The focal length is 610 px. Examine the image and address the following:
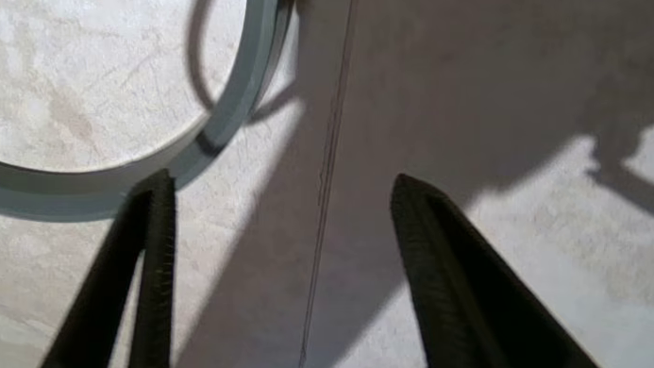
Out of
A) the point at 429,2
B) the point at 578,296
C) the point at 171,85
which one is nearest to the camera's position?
the point at 429,2

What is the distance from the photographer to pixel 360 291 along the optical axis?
31.3 cm

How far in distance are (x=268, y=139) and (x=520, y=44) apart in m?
0.104

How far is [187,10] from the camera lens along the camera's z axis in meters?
0.232

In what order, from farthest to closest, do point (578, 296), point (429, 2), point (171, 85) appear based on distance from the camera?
point (578, 296) > point (171, 85) > point (429, 2)

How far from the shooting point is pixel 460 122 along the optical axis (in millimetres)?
247

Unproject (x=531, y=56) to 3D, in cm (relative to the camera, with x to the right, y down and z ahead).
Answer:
(7.0, -4.4, 22.7)

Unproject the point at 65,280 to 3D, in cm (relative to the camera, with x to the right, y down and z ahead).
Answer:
(-15.6, 5.8, 34.4)

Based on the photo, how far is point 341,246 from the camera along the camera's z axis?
0.973ft

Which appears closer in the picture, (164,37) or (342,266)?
(164,37)

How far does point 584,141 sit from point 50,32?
0.217m

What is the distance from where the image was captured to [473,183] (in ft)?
0.864

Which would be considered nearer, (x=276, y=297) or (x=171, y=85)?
(x=171, y=85)

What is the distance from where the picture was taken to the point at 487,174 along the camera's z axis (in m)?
0.260

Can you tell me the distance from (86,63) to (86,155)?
0.166ft

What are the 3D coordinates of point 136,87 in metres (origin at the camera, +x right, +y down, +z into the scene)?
(-0.082, -0.042, 0.256)

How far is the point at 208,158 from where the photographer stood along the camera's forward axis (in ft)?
0.845

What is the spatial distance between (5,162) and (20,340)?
16.3 cm

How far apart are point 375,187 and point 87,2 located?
14.2cm

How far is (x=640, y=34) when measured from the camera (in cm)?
21.8

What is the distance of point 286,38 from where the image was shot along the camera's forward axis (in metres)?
0.233

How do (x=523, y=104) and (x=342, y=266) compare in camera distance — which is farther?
(x=342, y=266)
